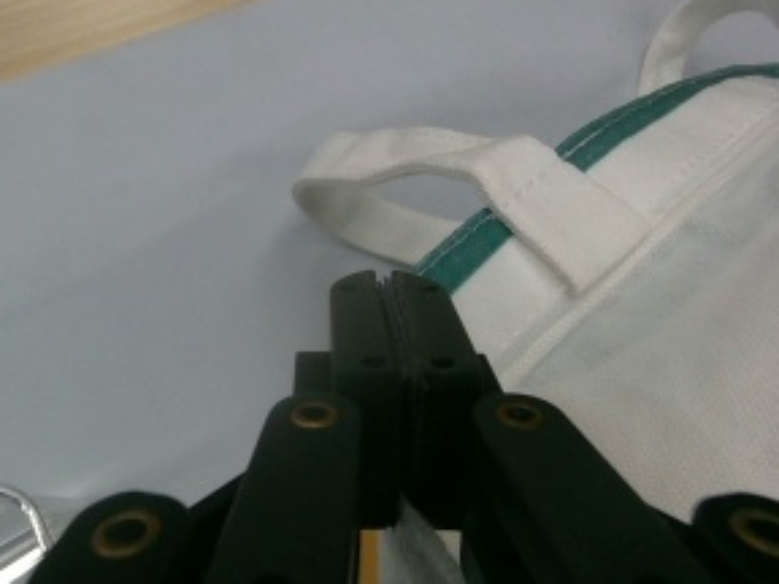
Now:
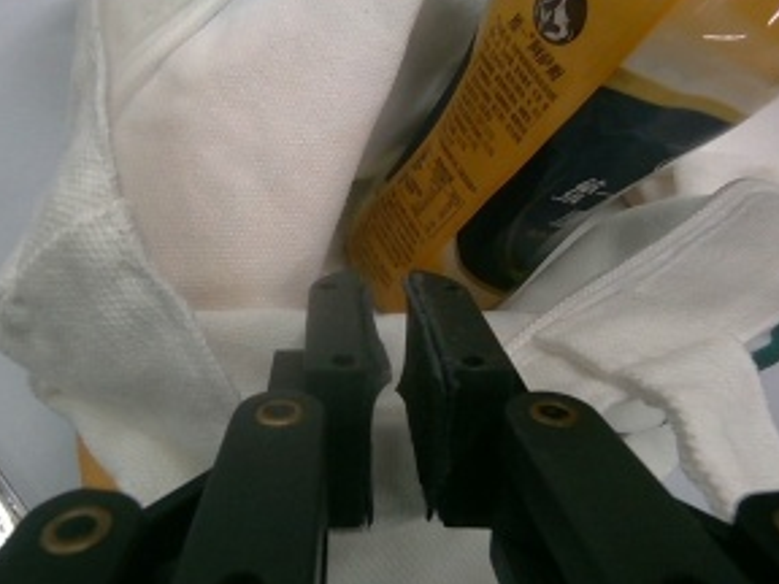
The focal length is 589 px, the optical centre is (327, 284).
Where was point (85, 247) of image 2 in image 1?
out of view
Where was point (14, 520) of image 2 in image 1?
out of view
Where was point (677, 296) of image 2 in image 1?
out of view
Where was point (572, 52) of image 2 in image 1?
out of view
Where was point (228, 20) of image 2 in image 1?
hidden
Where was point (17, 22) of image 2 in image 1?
[241, 243]
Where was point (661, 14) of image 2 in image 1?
out of view
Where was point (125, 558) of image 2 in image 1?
on the gripper
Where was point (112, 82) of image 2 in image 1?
hidden
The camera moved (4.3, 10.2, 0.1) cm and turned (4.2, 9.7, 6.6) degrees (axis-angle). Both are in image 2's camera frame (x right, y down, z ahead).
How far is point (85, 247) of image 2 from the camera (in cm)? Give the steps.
Match in image 1: out of view, so can't triangulate
Estimated depth ~ 8.0 cm
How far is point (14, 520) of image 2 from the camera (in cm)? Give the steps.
Match in image 1: out of view, so can't triangulate
Estimated depth ~ 14.2 cm
